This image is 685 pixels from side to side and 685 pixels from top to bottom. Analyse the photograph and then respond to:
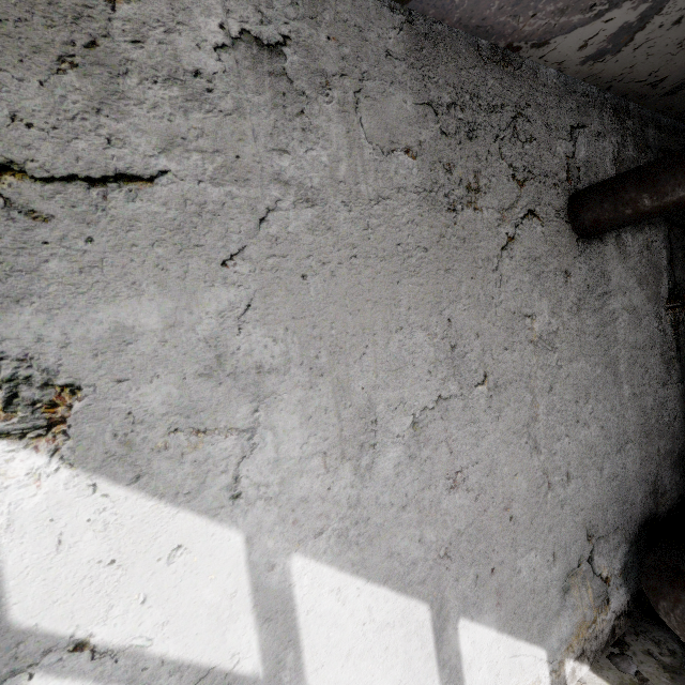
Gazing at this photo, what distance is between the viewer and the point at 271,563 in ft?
7.41

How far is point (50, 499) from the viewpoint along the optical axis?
1.75 metres

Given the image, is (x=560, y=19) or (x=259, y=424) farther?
(x=560, y=19)

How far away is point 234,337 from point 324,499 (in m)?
1.31

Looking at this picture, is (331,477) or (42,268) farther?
(331,477)

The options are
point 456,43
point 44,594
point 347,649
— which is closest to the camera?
point 44,594

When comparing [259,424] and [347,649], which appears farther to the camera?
[347,649]

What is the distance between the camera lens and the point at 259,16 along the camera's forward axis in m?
2.40

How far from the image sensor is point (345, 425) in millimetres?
2562

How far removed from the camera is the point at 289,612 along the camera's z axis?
2.30 m

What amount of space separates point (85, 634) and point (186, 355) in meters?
1.53

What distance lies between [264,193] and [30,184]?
125 centimetres

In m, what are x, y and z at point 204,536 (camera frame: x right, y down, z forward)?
(-0.84, 1.18, 2.08)

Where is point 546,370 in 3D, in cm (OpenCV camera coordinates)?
(223, 31, 375)

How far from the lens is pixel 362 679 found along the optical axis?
2529 mm

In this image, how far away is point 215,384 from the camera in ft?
7.06

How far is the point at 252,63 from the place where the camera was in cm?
236

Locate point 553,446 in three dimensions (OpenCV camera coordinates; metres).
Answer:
(2.31, 1.14, 3.75)

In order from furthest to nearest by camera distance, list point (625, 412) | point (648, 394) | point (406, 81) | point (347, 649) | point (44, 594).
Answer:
point (648, 394), point (625, 412), point (406, 81), point (347, 649), point (44, 594)

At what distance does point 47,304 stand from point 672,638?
22.9 ft

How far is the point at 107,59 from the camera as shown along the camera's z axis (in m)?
1.96

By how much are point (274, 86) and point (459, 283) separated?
85.0 inches

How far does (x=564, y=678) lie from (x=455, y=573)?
217 cm
